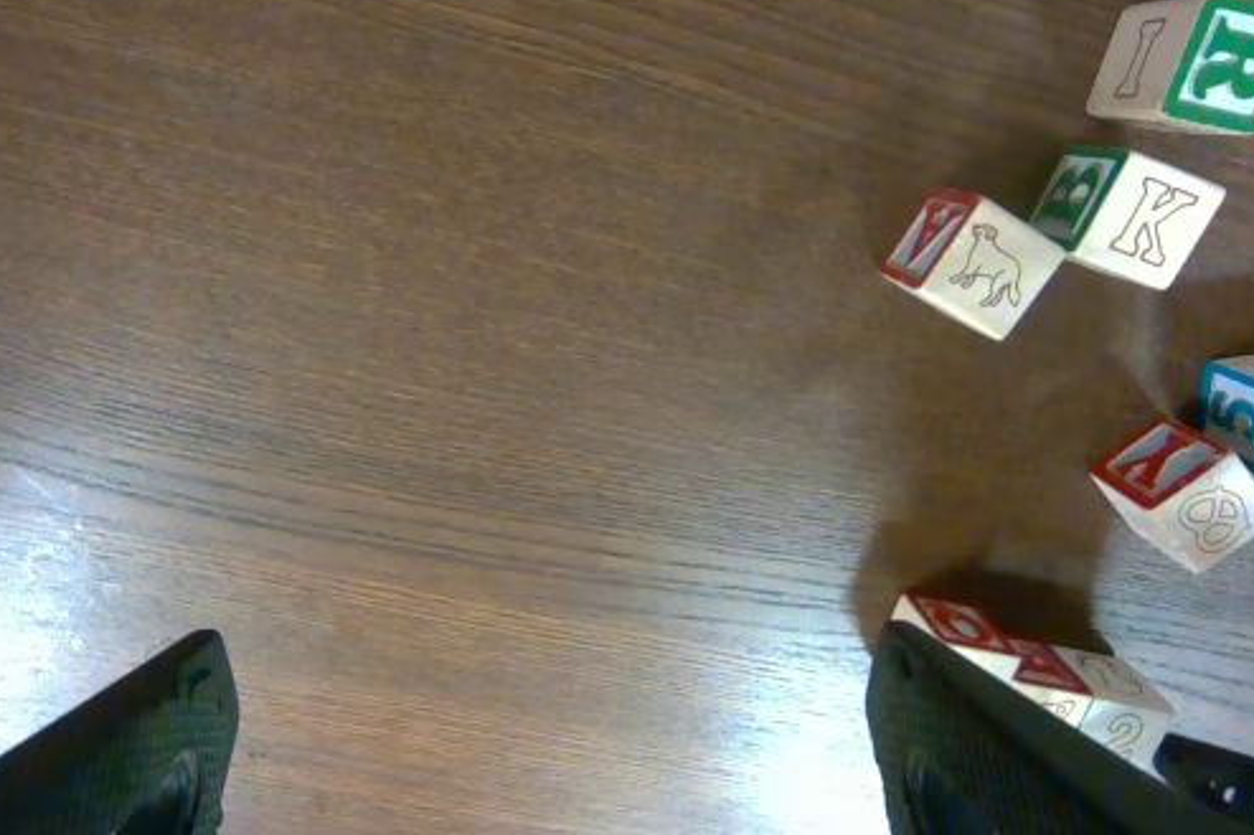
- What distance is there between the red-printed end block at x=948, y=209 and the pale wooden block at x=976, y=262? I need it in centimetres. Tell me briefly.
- Roughly 1.9 cm in a straight line.
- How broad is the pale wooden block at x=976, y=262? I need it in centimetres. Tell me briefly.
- My estimate is 3.9 cm.
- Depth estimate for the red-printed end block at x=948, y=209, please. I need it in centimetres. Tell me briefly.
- I'd say 23.0 cm.
